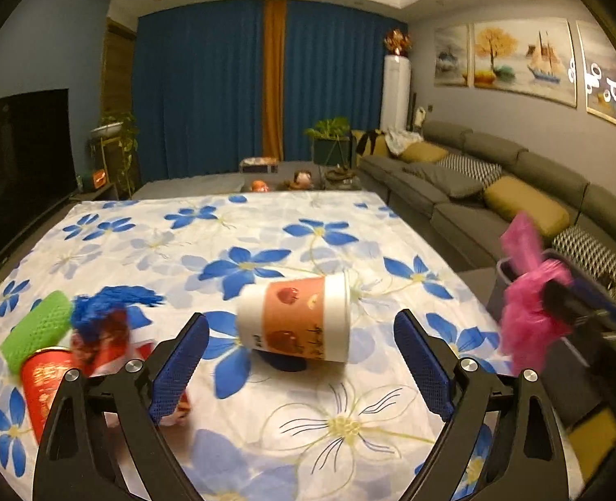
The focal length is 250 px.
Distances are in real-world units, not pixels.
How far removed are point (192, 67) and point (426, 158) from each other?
280.0cm

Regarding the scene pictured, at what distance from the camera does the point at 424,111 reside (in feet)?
8.35

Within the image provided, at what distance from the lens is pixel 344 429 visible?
137 millimetres

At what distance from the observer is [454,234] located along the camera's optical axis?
1.20 m

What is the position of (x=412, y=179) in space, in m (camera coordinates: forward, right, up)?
(1.697, 0.783, 0.528)

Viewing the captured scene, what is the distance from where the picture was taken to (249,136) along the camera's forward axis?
2809mm

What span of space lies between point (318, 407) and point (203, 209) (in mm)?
395

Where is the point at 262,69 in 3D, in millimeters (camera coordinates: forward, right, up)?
(2375, -534, 2166)

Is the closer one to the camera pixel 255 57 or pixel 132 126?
pixel 132 126

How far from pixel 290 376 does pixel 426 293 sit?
179mm

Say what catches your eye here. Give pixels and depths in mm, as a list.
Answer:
- orange-and-white paper cup (296,319): 160 mm
- floral tablecloth (222,241): 337 mm
- crumpled red-white wrapper (108,343): 101 mm

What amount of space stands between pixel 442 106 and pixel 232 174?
2.71m

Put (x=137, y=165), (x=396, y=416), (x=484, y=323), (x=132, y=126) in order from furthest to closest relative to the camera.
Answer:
(x=137, y=165)
(x=132, y=126)
(x=484, y=323)
(x=396, y=416)

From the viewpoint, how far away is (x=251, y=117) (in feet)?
8.81

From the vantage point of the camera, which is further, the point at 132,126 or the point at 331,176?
the point at 132,126

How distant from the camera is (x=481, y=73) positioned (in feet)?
4.88

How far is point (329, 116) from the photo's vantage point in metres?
2.86

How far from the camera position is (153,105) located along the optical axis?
225.3cm
